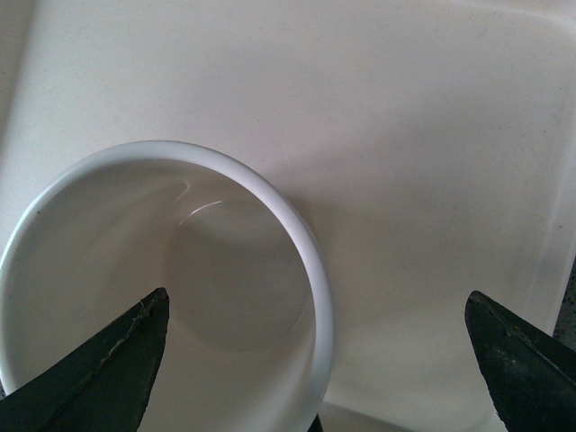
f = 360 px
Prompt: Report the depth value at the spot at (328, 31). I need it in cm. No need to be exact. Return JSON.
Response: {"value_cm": 18}

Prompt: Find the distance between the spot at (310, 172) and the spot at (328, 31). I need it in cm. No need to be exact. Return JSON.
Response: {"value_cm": 7}

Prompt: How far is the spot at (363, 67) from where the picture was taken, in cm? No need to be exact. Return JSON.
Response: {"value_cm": 17}

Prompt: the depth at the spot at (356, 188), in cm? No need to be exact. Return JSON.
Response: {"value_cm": 17}

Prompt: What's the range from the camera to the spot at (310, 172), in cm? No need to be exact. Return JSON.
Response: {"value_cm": 18}

